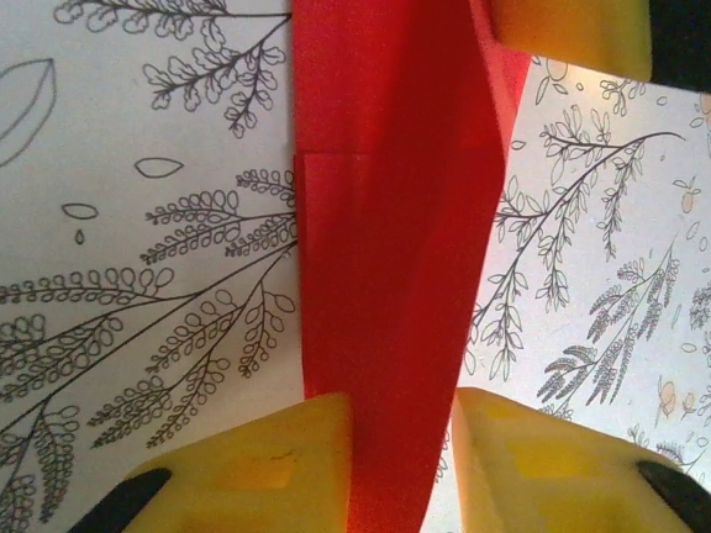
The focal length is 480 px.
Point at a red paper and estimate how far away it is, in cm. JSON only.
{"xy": [407, 91], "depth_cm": 9.6}
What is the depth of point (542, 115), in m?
0.13
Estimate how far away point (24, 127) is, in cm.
6.8
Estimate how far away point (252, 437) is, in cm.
7.3
